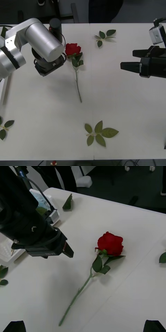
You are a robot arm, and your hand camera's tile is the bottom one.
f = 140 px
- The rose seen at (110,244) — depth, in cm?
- About 39.4 cm.
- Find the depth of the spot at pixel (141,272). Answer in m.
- About 0.369 m.
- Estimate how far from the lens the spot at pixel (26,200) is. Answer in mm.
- About 247 mm.
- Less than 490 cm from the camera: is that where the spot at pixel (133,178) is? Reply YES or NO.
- YES.
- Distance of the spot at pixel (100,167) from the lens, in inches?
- About 103.0 in.
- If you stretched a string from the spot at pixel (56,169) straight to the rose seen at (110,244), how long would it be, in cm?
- About 184.1 cm.
